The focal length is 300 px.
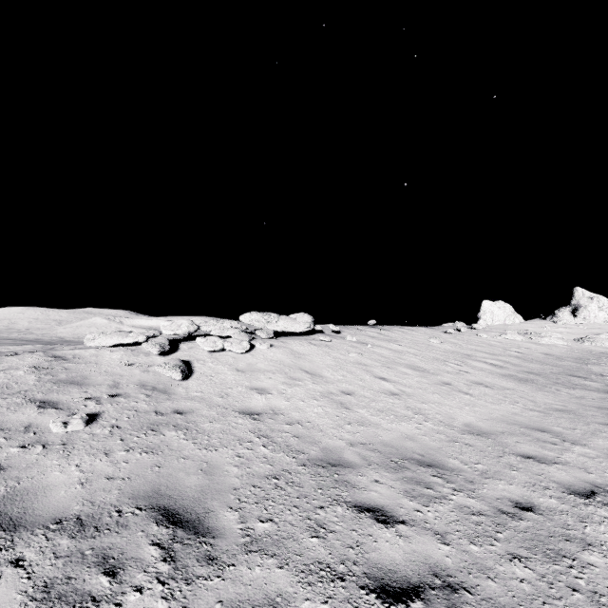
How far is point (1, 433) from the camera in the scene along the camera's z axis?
174 inches

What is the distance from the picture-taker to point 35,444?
14.1 ft

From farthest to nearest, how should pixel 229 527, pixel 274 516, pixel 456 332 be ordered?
1. pixel 456 332
2. pixel 274 516
3. pixel 229 527

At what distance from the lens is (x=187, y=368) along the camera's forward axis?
8.34 m

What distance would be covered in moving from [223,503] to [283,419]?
2.78 m

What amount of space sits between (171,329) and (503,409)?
10903 mm

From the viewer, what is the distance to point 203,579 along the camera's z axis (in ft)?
8.78

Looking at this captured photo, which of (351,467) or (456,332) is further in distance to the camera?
(456,332)

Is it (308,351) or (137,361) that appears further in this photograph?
(308,351)

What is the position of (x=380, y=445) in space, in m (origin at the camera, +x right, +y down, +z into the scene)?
(1.48, 2.73, 5.89)

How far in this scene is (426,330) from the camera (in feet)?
64.9

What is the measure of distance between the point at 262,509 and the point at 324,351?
26.2 feet

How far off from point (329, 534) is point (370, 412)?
157 inches

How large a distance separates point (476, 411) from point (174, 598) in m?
8.16

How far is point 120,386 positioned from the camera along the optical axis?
6832 mm

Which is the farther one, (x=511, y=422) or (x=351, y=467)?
(x=511, y=422)

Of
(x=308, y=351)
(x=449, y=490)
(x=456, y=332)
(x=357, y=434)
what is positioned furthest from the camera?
(x=456, y=332)

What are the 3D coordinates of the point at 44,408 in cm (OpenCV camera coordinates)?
(-457, 183, 535)

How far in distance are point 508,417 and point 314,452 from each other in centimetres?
603

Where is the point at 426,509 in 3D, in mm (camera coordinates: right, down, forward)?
(1645, 2772, 4098)

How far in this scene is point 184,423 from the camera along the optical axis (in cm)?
558

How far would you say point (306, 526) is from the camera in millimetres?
3482

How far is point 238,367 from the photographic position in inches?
345
